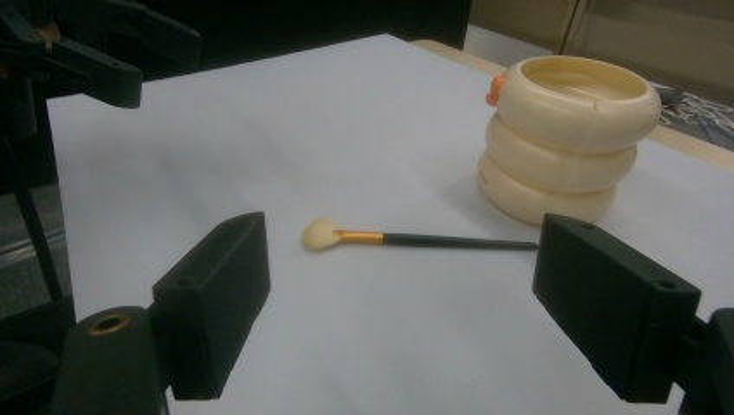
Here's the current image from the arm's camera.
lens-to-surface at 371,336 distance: 8.4 in
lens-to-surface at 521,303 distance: 9.0 in
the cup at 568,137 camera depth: 8.9 in
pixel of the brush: 416,239
